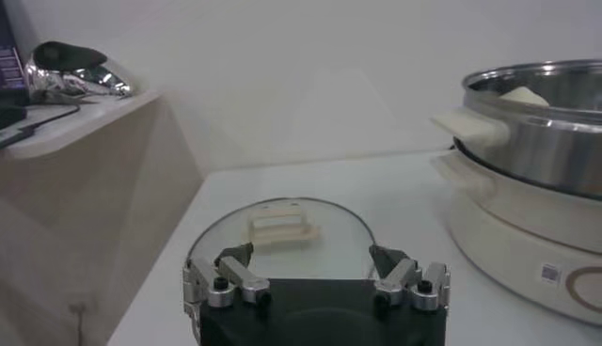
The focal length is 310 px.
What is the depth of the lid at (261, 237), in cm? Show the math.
Actual span ≈ 28.4 cm
Edges: (200, 236), (373, 239)
Apparent span = √((373 - 200)² + (239 - 236)²) = 173 px
Distance from the camera = focal length · actual span / apparent span = 310 · 28.4 / 173 = 50.9 cm
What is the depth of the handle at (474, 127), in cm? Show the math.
Actual span ≈ 7.5 cm
Edges: (440, 115), (506, 140)
Apparent span = √((506 - 440)² + (140 - 115)²) = 71 px
Distance from the camera = focal length · actual span / apparent span = 310 · 7.5 / 71 = 32.7 cm
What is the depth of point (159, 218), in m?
0.833
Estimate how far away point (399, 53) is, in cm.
63.8
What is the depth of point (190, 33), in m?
0.630
